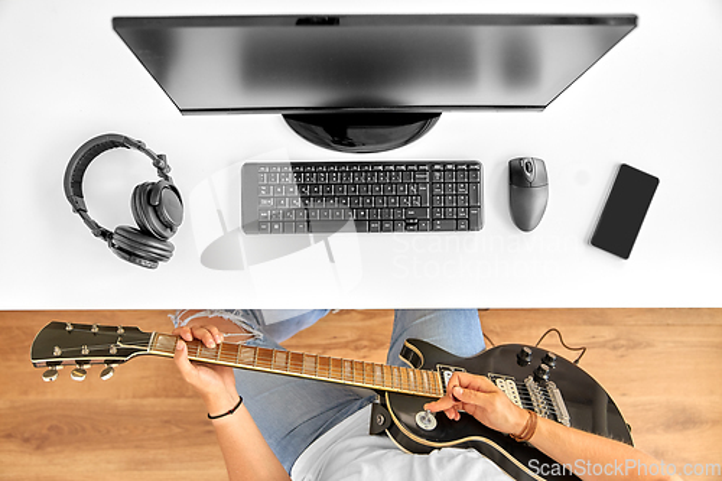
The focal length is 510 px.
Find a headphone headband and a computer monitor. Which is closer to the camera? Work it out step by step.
Headphone headband: pixel (85, 162), depth ≈ 72.5 cm
Computer monitor: pixel (368, 67), depth ≈ 55.9 cm
Comparison: 55.9 < 72.5
Answer: computer monitor
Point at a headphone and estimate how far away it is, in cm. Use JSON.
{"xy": [142, 204], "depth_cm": 67.8}
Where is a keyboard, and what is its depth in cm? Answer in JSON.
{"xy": [360, 198], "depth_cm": 78.0}
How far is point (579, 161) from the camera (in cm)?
80.0
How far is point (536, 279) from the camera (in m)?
0.797
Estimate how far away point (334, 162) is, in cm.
77.9
